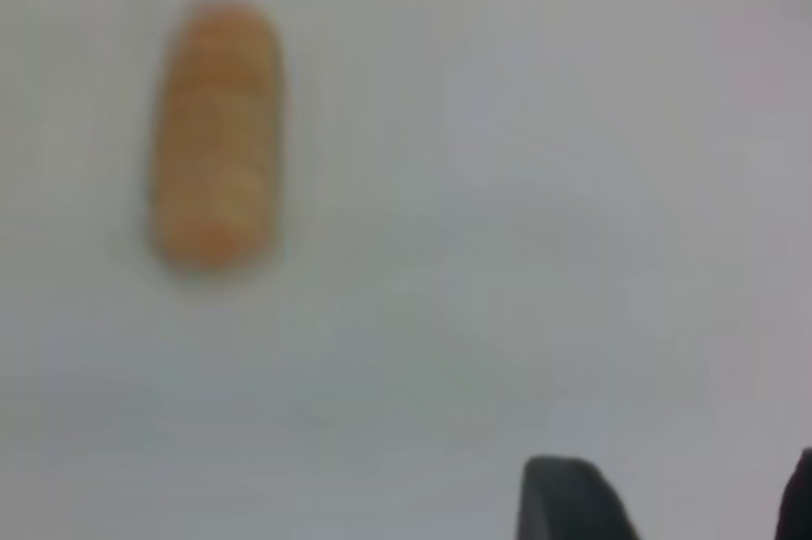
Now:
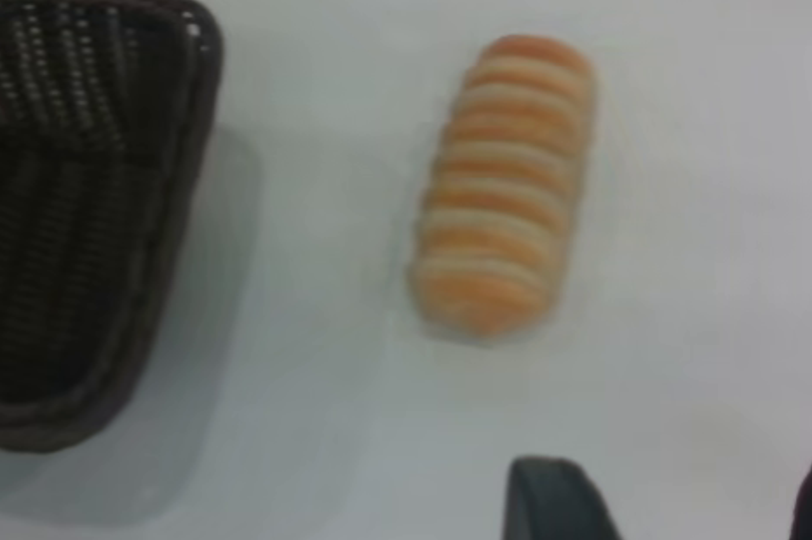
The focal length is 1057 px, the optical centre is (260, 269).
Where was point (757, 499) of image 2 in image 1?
[462, 353]
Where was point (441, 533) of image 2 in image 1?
[214, 434]
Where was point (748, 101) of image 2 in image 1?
[414, 45]
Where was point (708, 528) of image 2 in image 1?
[427, 384]
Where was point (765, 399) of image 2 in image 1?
[458, 275]
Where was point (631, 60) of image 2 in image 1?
[317, 25]
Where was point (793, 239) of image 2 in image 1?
[463, 148]
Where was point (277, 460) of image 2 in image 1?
[63, 404]
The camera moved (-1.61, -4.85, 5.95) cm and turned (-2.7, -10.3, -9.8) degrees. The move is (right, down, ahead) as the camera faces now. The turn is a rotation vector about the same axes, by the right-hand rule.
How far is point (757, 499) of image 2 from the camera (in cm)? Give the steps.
Same point in image 1: (462, 353)
Lens distortion: small
With the camera's turn undone = (462, 353) rotated by (2.7, 10.3, 9.8) degrees = (652, 358)
Disparity in y = 358 − 499 = -141 px
Pixels from centre = 358 − 269 = 89 px
Depth = (focal length × move down − pixels from centre × move ahead) / disparity = (1057 × (-4.85) − 89 × 5.95) / (-141) = (-5126.45 − 529.55) / (-141) = -5656 / (-141) = 40.1 cm
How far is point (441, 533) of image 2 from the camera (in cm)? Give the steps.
Same point in image 1: (214, 434)
Lens distortion: small
With the camera's turn undone = (214, 434) rotated by (2.7, 10.3, 9.8) degrees = (380, 390)
Disparity in y = 390 − 533 = -143 px
Pixels from centre = 390 − 269 = 121 px
Depth = (focal length × move down − pixels from centre × move ahead) / disparity = (1057 × (-4.85) − 121 × 5.95) / (-143) = (-5126.45 − 719.95) / (-143) = -5846.4 / (-143) = 40.9 cm
